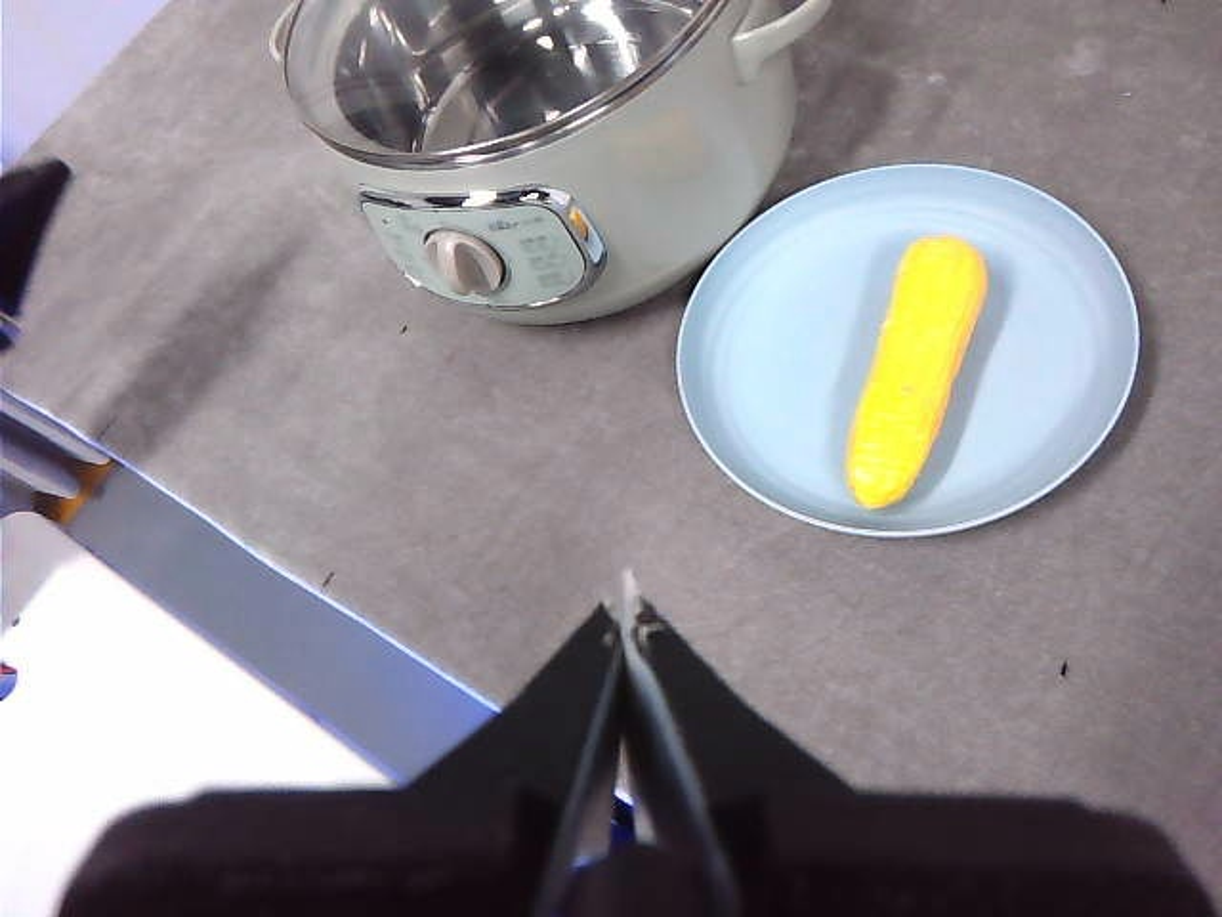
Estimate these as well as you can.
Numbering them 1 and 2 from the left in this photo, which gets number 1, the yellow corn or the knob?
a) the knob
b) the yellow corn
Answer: a
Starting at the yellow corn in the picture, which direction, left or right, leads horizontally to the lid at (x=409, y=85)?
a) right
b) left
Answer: b
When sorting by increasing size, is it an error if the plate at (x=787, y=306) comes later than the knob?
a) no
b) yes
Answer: a
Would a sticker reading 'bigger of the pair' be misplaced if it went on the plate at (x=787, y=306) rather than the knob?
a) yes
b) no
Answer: b
